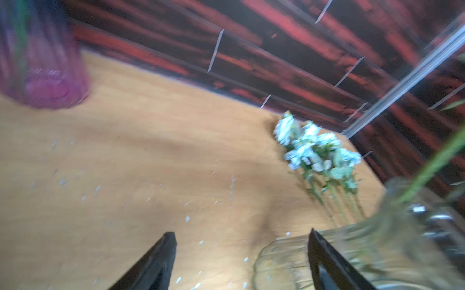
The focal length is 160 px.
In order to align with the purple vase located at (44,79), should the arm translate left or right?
left
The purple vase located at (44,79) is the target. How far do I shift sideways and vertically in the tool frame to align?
left 278 millimeters; up 64 millimeters
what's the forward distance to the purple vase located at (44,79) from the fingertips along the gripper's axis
approximately 188 millimeters
